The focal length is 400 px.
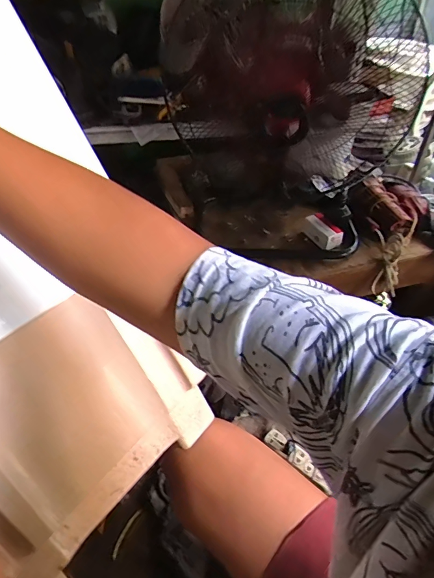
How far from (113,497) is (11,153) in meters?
0.385

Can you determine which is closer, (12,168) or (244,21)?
(12,168)

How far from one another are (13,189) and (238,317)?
0.166 meters

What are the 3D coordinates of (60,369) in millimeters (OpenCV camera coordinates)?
(-163, 84, 414)

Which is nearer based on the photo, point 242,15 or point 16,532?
point 16,532

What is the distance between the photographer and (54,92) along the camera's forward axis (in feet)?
1.435

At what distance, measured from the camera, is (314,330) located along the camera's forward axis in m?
0.225

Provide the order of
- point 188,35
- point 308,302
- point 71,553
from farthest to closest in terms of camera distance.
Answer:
point 188,35 > point 71,553 > point 308,302

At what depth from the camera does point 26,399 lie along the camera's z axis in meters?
0.387

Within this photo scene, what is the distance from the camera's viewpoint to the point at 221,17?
1135 millimetres

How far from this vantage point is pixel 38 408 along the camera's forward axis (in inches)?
15.59

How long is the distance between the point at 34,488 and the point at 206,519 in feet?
0.794

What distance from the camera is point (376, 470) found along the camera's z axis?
0.681ft

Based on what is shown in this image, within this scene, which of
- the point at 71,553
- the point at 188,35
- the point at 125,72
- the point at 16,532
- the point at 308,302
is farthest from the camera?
the point at 125,72

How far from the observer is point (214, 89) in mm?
1234

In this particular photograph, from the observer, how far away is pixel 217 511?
51.8cm

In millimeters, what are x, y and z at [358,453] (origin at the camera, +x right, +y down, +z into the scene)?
(75, 87, 210)

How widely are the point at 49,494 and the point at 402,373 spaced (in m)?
0.362

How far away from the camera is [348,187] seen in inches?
38.42

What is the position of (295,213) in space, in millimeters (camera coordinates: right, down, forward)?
(209, -203, 1064)

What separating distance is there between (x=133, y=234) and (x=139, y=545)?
28.34 inches

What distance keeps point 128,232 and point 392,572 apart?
241 mm

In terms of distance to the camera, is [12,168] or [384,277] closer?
[12,168]
